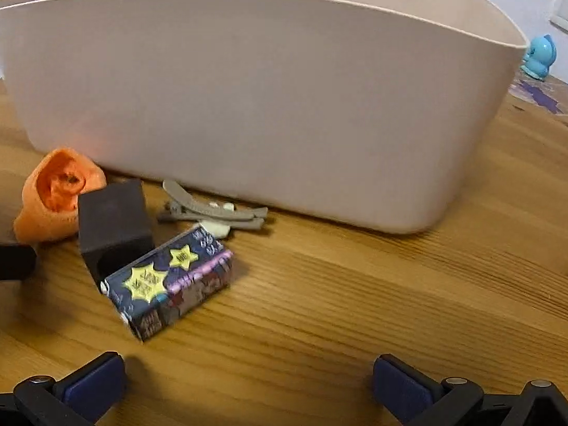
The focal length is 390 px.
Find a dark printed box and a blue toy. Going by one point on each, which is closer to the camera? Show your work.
Dark printed box: at (153, 291), depth ≈ 15.1 cm
Blue toy: at (541, 53), depth ≈ 37.6 cm
Depths: 15.1 < 37.6
Closer to the camera: dark printed box
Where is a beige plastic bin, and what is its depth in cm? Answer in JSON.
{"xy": [324, 84], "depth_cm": 13.3}
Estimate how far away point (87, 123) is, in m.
0.189
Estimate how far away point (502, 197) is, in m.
0.233
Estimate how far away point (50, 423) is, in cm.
6.8
